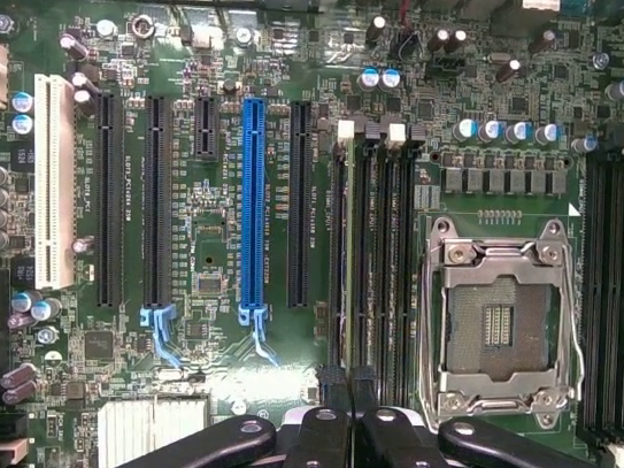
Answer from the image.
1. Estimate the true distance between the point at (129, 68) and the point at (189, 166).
0.049 meters or so.
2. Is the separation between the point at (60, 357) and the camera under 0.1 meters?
no
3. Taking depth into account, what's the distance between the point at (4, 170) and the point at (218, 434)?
It's about 0.163 meters.
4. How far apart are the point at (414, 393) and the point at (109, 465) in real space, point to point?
My estimate is 0.138 meters.
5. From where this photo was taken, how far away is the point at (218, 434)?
Roughly 0.097 meters from the viewpoint.
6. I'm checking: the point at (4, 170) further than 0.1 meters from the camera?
yes
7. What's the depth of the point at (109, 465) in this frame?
Its depth is about 0.194 meters.
